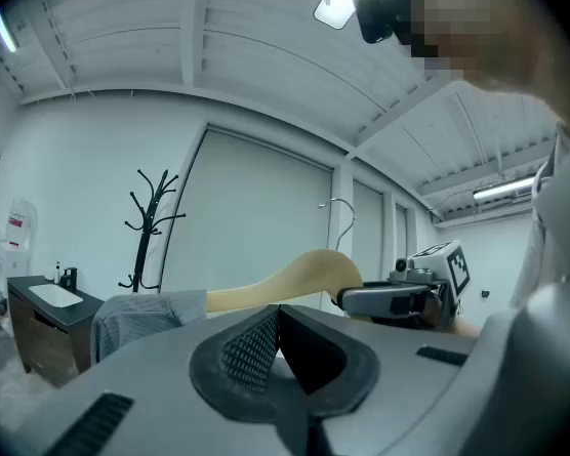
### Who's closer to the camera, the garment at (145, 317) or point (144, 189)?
Going with the garment at (145, 317).

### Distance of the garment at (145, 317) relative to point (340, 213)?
Roughly 1.744 metres.

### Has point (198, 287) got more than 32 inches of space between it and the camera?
yes

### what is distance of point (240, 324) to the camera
Maybe 0.075 metres.

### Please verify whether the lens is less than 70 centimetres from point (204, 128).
no

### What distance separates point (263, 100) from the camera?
Point (263, 100) sits about 1.273 metres away.

